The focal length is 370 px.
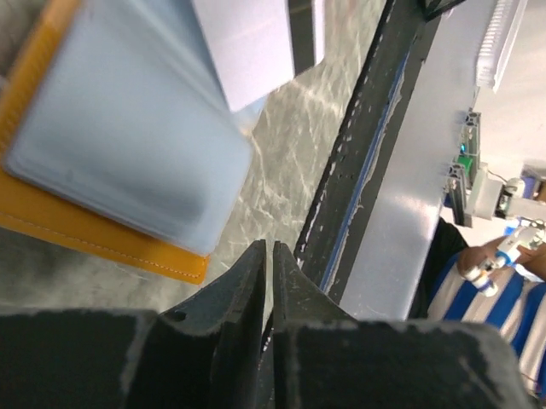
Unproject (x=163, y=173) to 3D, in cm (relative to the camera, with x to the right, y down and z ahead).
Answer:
(-4.2, -1.2, 14.2)

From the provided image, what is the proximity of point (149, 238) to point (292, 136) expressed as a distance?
127 mm

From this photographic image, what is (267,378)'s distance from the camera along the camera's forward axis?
29.2cm

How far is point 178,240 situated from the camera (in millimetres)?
157

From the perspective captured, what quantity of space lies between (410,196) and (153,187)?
0.461 m

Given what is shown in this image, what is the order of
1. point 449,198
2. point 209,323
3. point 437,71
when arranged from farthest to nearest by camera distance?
1. point 449,198
2. point 437,71
3. point 209,323

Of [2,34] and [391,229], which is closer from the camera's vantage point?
[2,34]

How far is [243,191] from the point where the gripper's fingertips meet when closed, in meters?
0.073

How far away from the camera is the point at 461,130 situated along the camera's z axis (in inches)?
29.81

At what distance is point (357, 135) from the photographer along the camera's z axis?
325 millimetres

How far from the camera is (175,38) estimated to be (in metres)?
0.139

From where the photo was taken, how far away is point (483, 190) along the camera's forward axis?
96.5 cm

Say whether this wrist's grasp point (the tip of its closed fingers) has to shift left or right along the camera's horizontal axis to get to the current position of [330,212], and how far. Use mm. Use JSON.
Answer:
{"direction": "right", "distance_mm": 51}

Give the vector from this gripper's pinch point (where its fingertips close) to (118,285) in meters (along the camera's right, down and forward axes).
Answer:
(-0.066, 0.017, 0.012)

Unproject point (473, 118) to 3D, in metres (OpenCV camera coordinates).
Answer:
(0.422, -0.182, 0.756)

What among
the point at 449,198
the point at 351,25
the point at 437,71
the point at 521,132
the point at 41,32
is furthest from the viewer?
the point at 521,132

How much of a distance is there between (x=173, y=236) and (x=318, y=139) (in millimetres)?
151

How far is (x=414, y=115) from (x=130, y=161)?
393 mm

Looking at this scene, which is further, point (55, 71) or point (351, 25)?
point (351, 25)

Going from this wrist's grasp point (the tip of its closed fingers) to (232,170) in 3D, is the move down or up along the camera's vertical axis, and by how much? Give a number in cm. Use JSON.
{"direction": "up", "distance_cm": 3.4}

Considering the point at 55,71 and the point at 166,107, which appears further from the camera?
the point at 166,107

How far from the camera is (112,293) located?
0.160 metres

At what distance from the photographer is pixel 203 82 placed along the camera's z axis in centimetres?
15.2

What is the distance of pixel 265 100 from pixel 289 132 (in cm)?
3.6

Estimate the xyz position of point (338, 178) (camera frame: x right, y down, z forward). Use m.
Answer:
(0.056, -0.022, 0.314)

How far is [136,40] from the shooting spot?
0.413 ft

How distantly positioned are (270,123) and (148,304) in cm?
12.1
